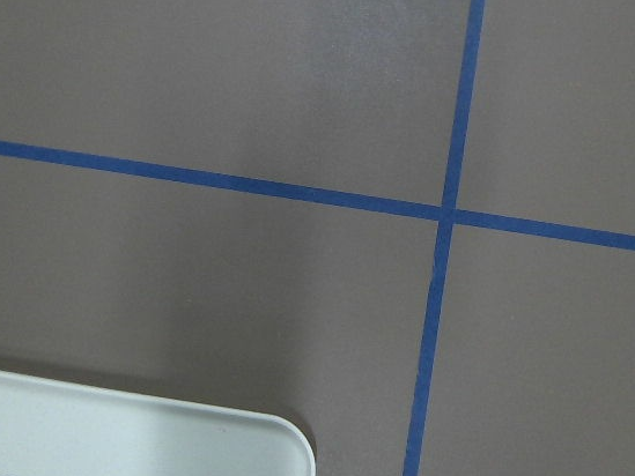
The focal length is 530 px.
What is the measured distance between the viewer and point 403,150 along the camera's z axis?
364 mm

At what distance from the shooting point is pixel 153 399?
0.355 meters

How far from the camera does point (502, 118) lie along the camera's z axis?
363mm

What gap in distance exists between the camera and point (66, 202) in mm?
370

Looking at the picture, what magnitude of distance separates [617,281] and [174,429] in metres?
0.313

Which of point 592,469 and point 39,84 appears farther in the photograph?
point 39,84

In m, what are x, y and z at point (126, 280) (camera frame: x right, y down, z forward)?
(-0.131, 0.029, 0.367)

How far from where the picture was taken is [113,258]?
1.206ft

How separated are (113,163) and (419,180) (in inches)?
8.29

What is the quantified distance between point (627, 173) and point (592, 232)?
4.7cm

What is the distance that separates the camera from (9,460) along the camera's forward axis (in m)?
0.360

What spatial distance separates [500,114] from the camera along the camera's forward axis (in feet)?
1.191

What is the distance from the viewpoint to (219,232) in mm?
366

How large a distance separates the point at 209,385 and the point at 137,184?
14.7 cm

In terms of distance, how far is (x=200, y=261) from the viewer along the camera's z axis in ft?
1.199

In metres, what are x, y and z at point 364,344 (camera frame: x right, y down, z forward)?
(0.032, 0.072, 0.359)

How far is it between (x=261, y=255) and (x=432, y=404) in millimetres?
152

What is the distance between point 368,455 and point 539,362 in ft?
0.427

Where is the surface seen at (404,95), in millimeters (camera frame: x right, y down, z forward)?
(60, -98, 366)
